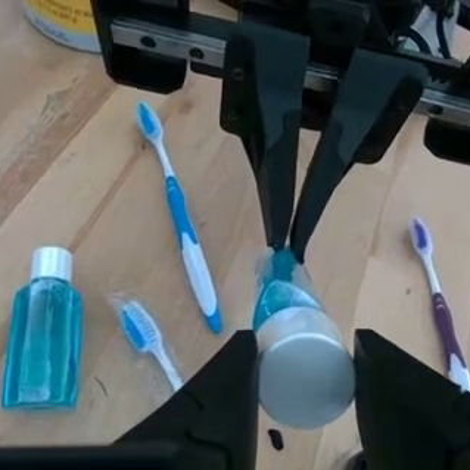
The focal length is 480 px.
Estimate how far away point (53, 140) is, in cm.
33.5
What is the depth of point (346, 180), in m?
0.40
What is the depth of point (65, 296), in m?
0.27
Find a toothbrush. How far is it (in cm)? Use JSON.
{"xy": [152, 127], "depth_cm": 34.9}
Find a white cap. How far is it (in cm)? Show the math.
Position in the image: (50, 257)
Edge pixels: (33, 262), (71, 264)
Size in the image = √((71 - 33)² + (264 - 262)²) = 38 px
Actual size ≈ 2.1 cm
Distance = focal length · actual size / size in the image = 480 · 2.1 / 38 = 26.5 cm
